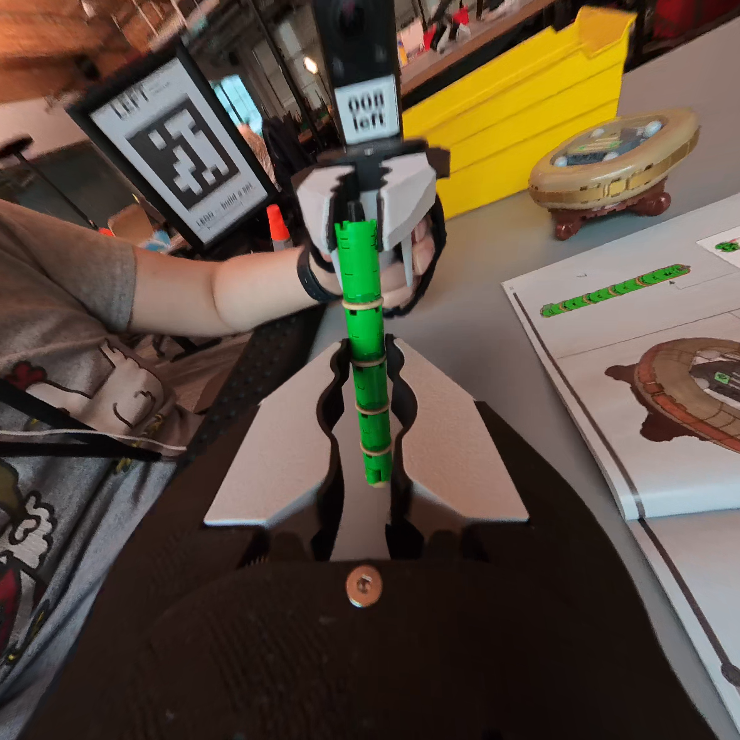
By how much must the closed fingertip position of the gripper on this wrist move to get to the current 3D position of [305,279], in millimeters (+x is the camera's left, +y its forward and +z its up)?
(64, 166, 80)

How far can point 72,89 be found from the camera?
15.719 ft

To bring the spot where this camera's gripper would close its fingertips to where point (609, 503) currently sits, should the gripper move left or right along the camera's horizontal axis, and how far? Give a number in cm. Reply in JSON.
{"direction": "right", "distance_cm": 10.5}

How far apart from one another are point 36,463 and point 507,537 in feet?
1.092

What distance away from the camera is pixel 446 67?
1.178m

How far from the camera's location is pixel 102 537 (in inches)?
9.85

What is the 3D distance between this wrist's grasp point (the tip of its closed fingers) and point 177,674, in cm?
12.6

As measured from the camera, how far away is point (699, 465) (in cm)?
12.0

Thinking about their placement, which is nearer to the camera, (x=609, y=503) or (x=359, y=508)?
(x=609, y=503)

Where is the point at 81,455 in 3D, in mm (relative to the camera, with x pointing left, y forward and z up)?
(231, 249, -69)

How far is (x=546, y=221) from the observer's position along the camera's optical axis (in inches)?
11.75

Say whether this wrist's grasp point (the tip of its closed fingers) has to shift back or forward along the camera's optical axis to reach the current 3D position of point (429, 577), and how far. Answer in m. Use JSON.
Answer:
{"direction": "back", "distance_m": 0.102}

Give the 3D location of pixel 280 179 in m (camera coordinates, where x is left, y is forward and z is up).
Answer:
(0.826, 2.861, 1.753)

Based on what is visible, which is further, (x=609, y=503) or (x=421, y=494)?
(x=609, y=503)

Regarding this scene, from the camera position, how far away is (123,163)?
2.004ft

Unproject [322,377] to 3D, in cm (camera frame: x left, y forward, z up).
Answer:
(1.6, 10.8, -0.2)

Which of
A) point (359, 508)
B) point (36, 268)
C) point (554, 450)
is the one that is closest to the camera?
point (554, 450)

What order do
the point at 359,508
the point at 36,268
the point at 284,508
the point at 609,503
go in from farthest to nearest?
the point at 36,268, the point at 359,508, the point at 609,503, the point at 284,508

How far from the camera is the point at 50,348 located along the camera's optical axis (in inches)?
10.86

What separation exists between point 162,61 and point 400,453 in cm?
87.8

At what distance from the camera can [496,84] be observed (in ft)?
1.415

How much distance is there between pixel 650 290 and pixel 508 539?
21.7 centimetres

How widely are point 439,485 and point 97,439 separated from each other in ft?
1.045

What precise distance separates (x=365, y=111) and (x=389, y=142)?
0.086 feet

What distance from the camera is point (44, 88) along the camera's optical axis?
4.476 metres

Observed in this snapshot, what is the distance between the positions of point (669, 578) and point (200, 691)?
0.150m

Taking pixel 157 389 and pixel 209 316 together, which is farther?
pixel 209 316
